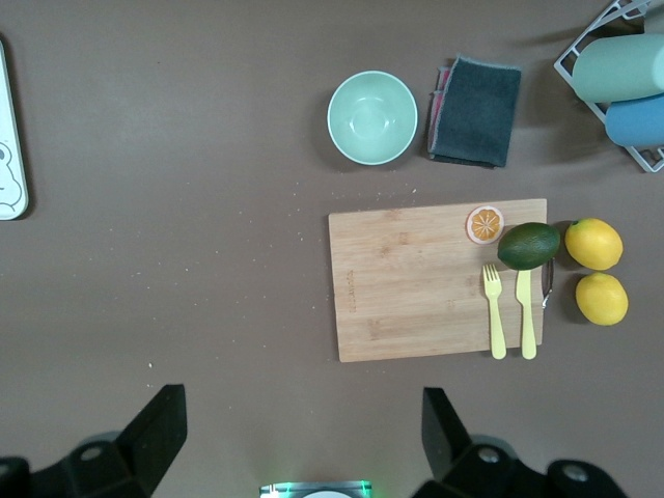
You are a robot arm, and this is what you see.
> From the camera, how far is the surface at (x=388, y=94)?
54.7 cm
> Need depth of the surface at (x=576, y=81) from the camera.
52.8 cm
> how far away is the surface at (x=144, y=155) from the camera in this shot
58.3 cm
